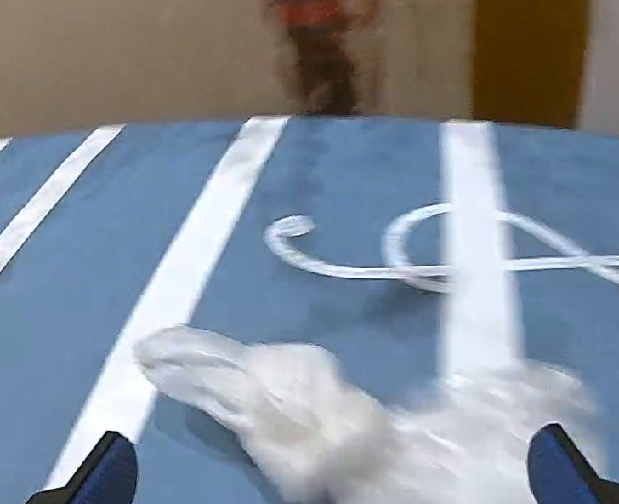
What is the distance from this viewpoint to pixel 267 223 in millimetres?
262

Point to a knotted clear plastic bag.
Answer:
(337, 436)

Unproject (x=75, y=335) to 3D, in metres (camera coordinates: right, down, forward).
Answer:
(-0.106, 0.036, 0.217)

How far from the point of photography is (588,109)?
2.228 feet

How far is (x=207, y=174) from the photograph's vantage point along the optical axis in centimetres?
30.9

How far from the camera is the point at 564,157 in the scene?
0.930 feet

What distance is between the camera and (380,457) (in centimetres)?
13.9

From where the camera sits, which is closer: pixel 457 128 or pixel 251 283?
pixel 251 283

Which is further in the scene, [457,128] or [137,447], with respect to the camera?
[457,128]

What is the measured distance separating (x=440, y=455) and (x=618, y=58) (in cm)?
70.6

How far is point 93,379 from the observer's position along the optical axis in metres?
0.197

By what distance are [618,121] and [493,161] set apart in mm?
548

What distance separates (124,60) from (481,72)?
0.558m

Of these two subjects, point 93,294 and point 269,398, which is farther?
point 93,294

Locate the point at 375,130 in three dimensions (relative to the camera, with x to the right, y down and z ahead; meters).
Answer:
(0.041, -0.077, 0.325)

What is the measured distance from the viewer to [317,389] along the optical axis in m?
0.150

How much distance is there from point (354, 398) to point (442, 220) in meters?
0.126

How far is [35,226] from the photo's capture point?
0.294 m
